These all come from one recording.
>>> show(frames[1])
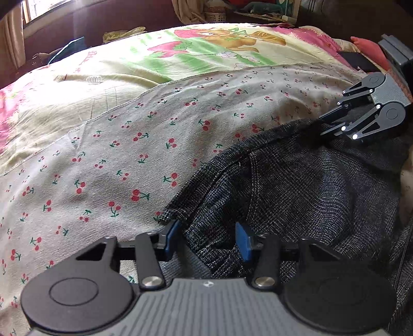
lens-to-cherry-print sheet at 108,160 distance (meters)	0.185
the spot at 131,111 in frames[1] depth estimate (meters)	0.230
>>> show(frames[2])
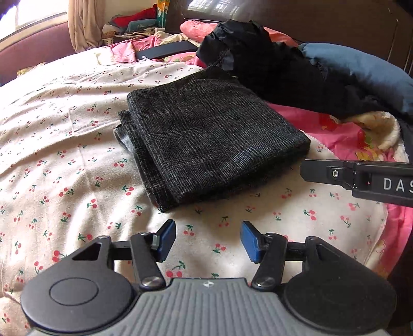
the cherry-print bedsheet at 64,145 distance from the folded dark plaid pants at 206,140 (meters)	0.218
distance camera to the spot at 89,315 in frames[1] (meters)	0.037
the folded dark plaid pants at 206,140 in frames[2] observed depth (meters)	0.230
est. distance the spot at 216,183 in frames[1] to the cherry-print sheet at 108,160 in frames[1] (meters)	0.117
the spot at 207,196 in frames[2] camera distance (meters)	0.218
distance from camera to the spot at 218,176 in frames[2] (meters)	0.201
